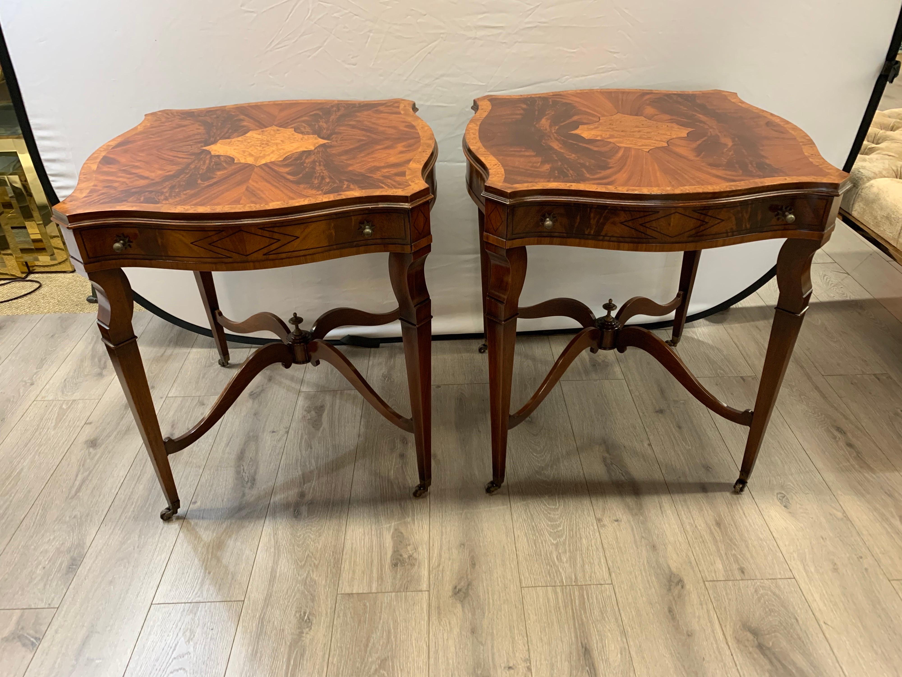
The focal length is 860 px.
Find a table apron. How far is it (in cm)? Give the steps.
Position in the image: (248, 240)
Edges: (70, 248), (429, 235)
Size in pixels = sqrt((429 - 70)^2 + (248 - 235)^2) = 359 px
Actual size ≈ 61.1 cm
Distance = focal length * actual size / size in pixels = 860 * 61.1 / 359 = 146.4 cm
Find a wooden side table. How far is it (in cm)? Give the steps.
Position in the image: (259, 226)
Edges: (68, 244), (429, 229)
Size in pixels = sqrt((429 - 68)^2 + (244 - 229)^2) = 361 px
Actual size ≈ 64.2 cm
Distance = focal length * actual size / size in pixels = 860 * 64.2 / 361 = 152.9 cm
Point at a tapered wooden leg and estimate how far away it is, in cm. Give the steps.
Position in the image: (132, 373)
Edges: (103, 272), (171, 517)
Size in pixels = sqrt((171 - 103)^2 + (517 - 272)^2) = 254 px
Actual size ≈ 46.9 cm
Distance = focal length * actual size / size in pixels = 860 * 46.9 / 254 = 158.8 cm
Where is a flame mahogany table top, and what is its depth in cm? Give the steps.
Position in the image: (640, 146)
Edges: (464, 141), (845, 176)
Size in pixels = sqrt((845 - 464)^2 + (176 - 141)^2) = 383 px
Actual size ≈ 71.4 cm
Distance = focal length * actual size / size in pixels = 860 * 71.4 / 383 = 160.3 cm
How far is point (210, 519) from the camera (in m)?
1.823
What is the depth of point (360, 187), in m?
1.479
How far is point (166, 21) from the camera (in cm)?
192.1
